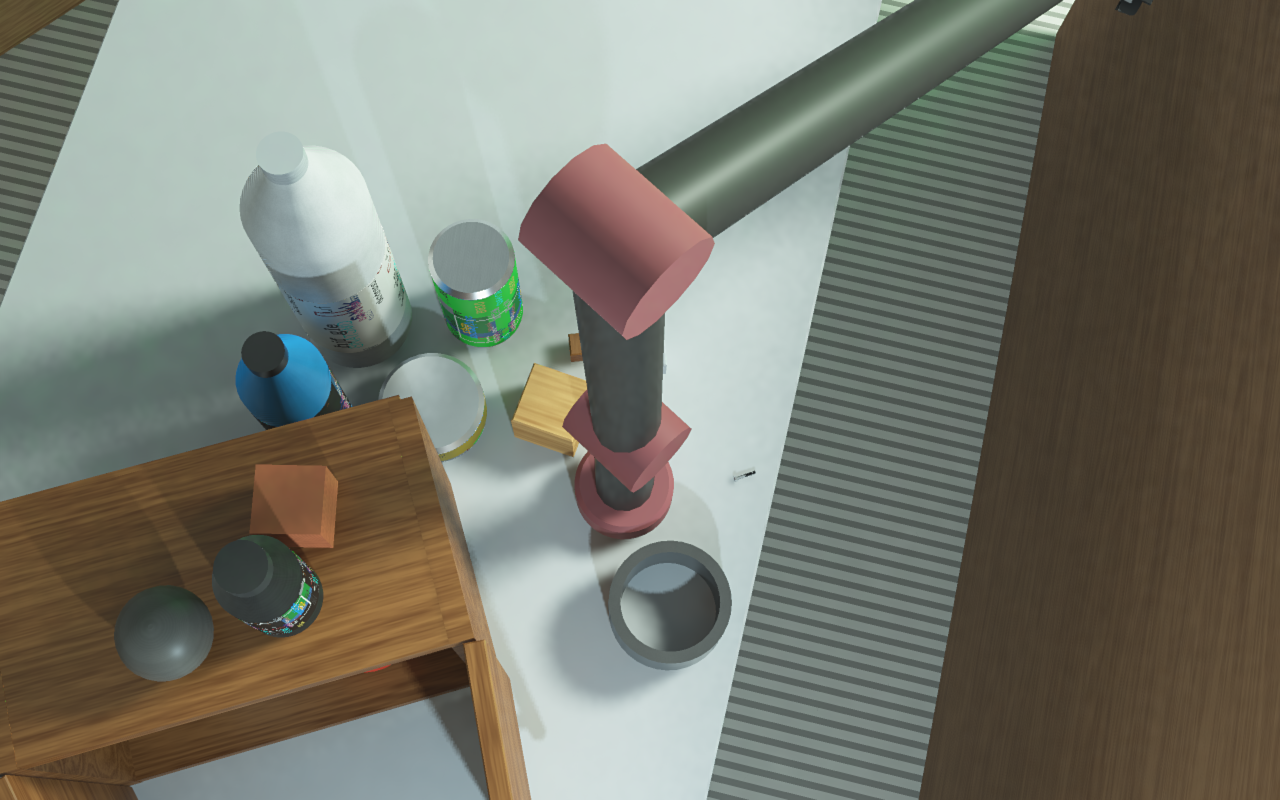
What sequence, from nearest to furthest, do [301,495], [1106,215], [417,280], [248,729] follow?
[301,495], [248,729], [417,280], [1106,215]

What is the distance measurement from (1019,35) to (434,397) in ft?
4.107

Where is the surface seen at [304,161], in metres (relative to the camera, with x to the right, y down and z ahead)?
(-0.213, -0.152, 0.936)

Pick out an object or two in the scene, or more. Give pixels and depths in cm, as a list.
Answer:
- ball [163, 633]: 85.2 cm
- block [295, 504]: 88.8 cm

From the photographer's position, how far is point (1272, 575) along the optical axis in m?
0.894

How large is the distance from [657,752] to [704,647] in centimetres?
9.5

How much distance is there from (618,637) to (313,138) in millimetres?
509

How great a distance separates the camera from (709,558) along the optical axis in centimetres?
113.0

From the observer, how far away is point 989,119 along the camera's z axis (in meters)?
2.040

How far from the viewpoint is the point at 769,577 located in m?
1.854

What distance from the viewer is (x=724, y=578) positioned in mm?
1126

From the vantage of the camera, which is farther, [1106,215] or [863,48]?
[1106,215]

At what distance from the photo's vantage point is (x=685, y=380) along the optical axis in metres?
1.221

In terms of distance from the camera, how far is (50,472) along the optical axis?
1187mm

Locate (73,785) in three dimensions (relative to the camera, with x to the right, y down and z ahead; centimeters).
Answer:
(-38.1, 25.9, 99.0)

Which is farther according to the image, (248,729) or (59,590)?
(248,729)

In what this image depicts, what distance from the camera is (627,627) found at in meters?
1.114

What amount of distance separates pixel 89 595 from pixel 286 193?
0.922 feet
